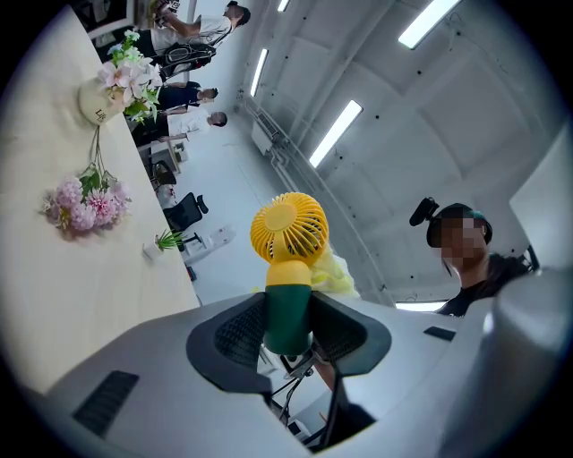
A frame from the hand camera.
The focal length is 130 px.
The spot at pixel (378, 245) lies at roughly 2.89 m from the camera.
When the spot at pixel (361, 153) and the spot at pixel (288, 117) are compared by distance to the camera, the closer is the spot at pixel (361, 153).
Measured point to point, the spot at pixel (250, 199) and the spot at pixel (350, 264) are 3.00 m apart.
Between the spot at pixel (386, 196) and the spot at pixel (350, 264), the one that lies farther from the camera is the spot at pixel (350, 264).
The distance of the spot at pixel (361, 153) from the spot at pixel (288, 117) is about 2.10 m.
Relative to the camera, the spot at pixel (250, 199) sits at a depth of 3.13 m.
